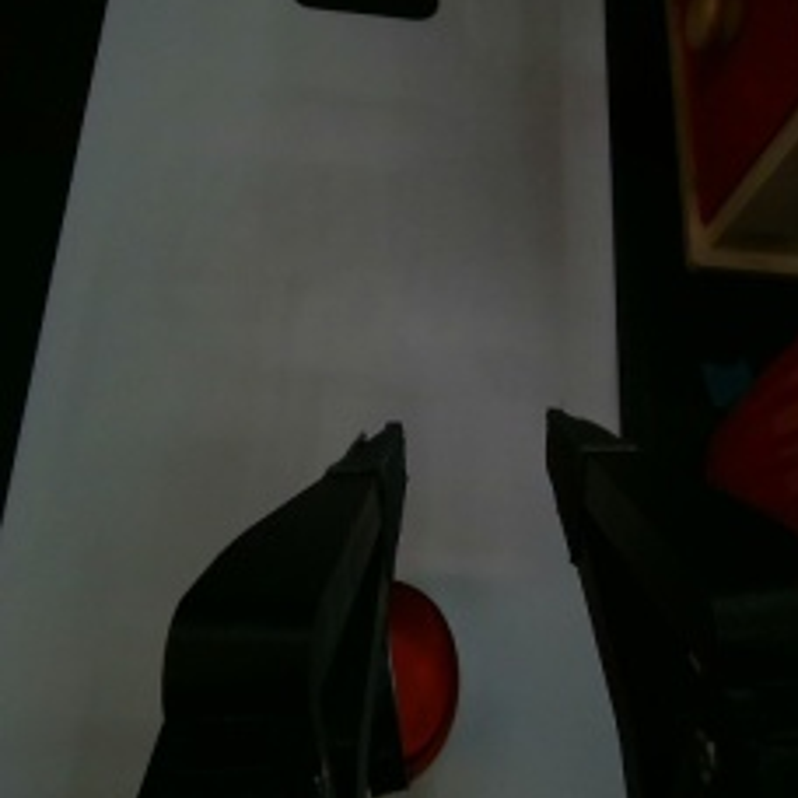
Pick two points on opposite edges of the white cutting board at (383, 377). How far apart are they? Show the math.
Physical span ≈ 27.1 cm
Edges: (36, 377), (614, 377)
Span in the image = 614 - 36 = 578 px
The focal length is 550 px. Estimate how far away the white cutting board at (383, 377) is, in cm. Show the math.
Distance = focal length * physical span / span in the image = 550 * 27.1 / 578 = 25.8 cm
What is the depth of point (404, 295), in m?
0.27
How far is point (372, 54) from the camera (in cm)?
29.8
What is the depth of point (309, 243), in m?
0.27
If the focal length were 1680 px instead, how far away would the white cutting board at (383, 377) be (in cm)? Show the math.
Distance = focal length * physical span / span in the image = 1680 * 27.1 / 578 = 78.8 cm
